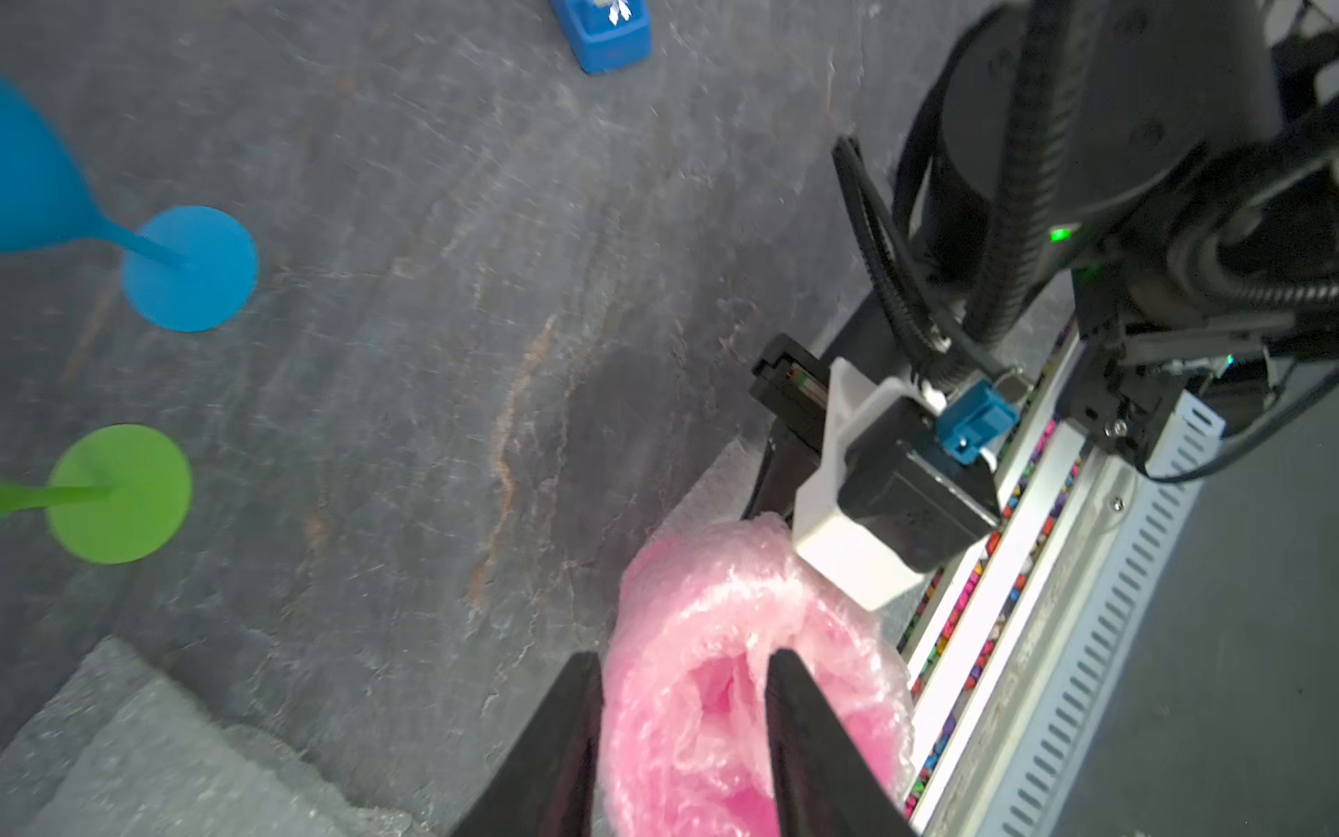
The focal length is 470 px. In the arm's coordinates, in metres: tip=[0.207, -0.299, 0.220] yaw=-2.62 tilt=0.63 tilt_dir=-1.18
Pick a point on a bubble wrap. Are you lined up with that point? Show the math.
Bubble wrap: pixel (722, 597)
Spot straight below the gripper: (662, 629)
Gap right in the image ≈ 0.017 m
Gap up in the image ≈ 0.009 m
Image right, in the arm's axes = (cos(yaw), sin(yaw)) = (cos(-2.62), sin(-2.62)) = (-0.867, -0.498)
Image up, in the arm's axes = (-sin(yaw), cos(yaw)) = (0.498, -0.867)
Move = gap right × image right + gap up × image up = 0.017 × (-0.867, -0.498) + 0.009 × (0.498, -0.867) = (-0.010, -0.016) m
New position = tip + move = (0.207, -0.299) + (-0.010, -0.016) = (0.197, -0.315) m
Distance to move = √((-0.010)² + (-0.016)²) = 0.019 m
Lined up (within 0.02 m)? 0.019 < 0.02, so yes
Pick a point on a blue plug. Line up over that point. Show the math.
Blue plug: pixel (978, 416)
Spot straight below the gripper: (662, 629)
Gap right in the image ≈ 0.077 m
Gap up in the image ≈ 0.052 m
Image right, in the arm's axes = (cos(yaw), sin(yaw)) = (cos(-2.62), sin(-2.62)) = (-0.867, -0.498)
Image up, in the arm's axes = (-sin(yaw), cos(yaw)) = (0.498, -0.867)
Move = gap right × image right + gap up × image up = 0.077 × (-0.867, -0.498) + 0.052 × (0.498, -0.867) = (-0.041, -0.083) m
New position = tip + move = (0.207, -0.299) + (-0.041, -0.083) = (0.166, -0.382) m
Distance to move = √((-0.041)² + (-0.083)²) = 0.093 m
Already lined up (within 0.02 m)? 0.093 ≥ 0.02, so no
